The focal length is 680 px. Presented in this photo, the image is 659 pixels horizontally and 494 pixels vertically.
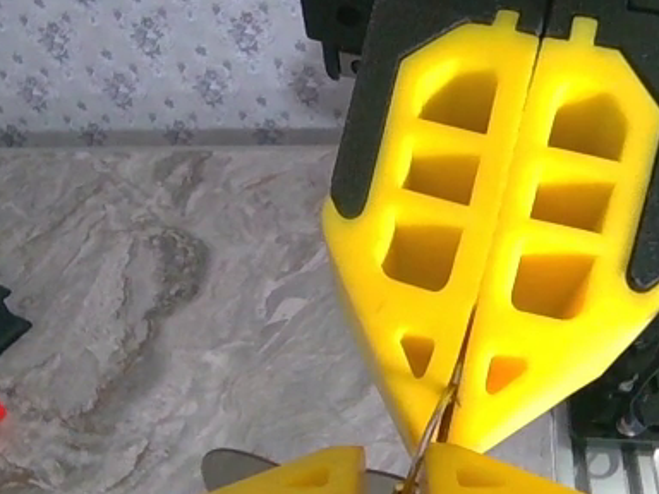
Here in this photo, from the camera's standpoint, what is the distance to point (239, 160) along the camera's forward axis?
72.2 centimetres

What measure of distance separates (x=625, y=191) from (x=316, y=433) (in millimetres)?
389

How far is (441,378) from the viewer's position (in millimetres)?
93

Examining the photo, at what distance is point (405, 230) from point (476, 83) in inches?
0.98

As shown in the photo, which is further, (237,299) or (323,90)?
(323,90)

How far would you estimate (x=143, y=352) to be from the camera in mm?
533

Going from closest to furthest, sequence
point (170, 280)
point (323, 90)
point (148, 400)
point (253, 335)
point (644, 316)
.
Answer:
point (644, 316) < point (148, 400) < point (253, 335) < point (170, 280) < point (323, 90)

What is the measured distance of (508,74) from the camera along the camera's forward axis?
0.316ft

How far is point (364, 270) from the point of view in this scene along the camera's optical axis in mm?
97

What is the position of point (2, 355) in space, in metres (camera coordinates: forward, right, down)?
(0.553, -0.258, 0.086)

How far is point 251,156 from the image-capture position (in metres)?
0.722

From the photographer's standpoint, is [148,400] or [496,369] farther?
[148,400]

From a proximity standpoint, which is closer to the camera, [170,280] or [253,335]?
[253,335]

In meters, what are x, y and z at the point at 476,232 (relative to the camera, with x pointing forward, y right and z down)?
(0.094, 0.021, -0.002)

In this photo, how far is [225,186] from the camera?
0.689 m

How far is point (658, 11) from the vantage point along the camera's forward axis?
0.094 m

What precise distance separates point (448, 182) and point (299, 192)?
0.564m

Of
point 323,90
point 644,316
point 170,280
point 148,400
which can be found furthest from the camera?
point 323,90

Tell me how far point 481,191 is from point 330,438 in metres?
0.381

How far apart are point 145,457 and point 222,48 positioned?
0.466m

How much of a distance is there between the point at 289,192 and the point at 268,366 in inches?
8.37

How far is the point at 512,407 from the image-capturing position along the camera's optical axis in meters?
0.092

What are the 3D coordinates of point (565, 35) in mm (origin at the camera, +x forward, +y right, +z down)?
(96, 35, -31)
